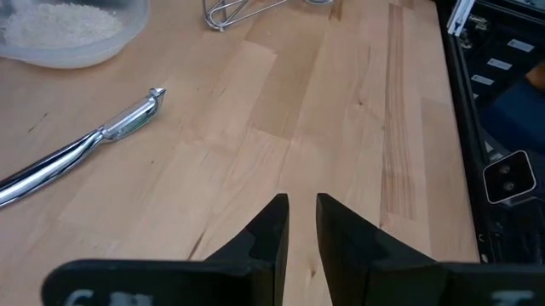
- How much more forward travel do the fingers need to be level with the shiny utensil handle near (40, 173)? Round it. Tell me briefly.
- I'd say 3 in.
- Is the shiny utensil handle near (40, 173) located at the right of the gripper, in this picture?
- no
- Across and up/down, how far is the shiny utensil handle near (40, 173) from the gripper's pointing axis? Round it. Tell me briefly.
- You'd move 7 in left and 1 in down.
